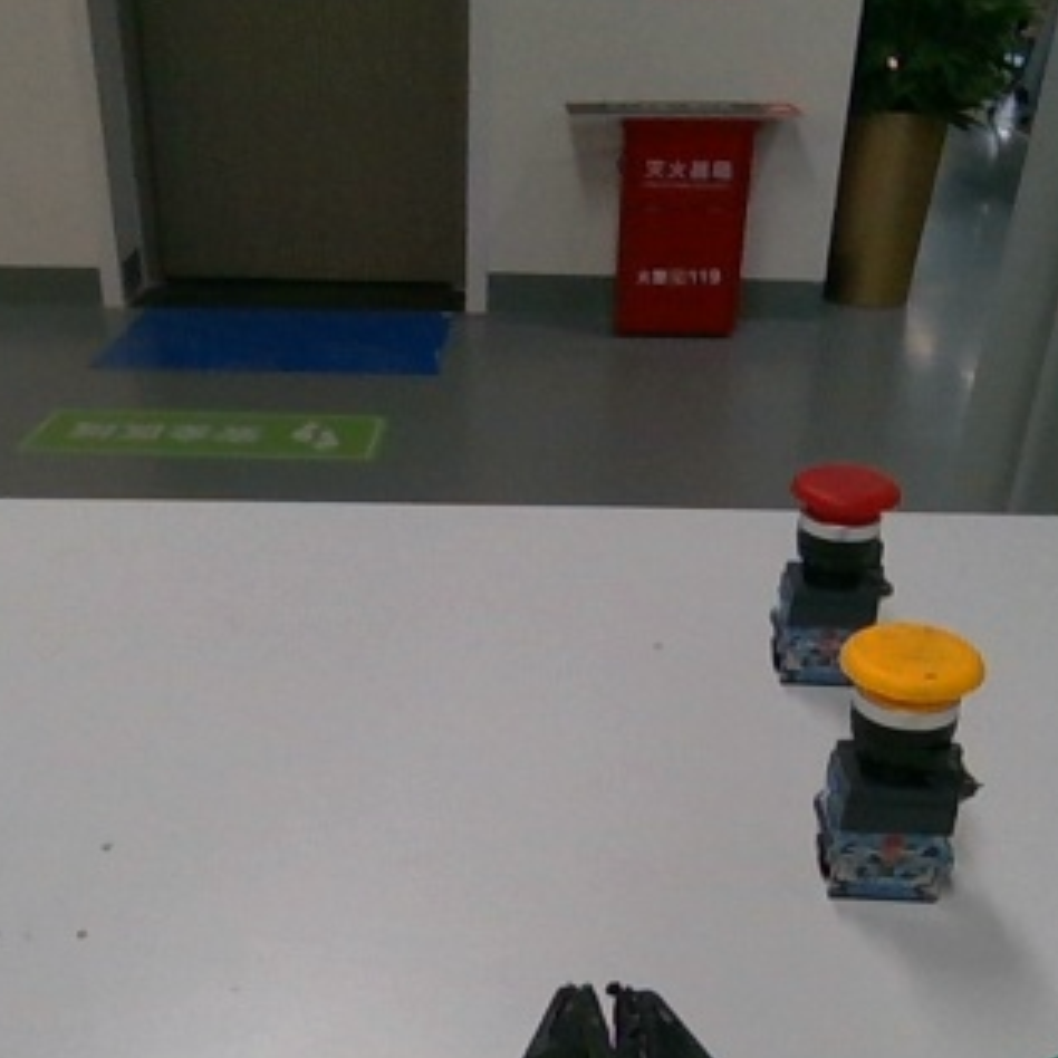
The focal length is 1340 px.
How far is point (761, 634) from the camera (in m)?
0.53
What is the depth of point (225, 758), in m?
0.45
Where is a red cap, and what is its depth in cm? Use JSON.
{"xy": [842, 493], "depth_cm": 46.0}
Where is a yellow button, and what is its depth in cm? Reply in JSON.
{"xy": [909, 664], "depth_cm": 35.2}
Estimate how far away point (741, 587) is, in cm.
56.2
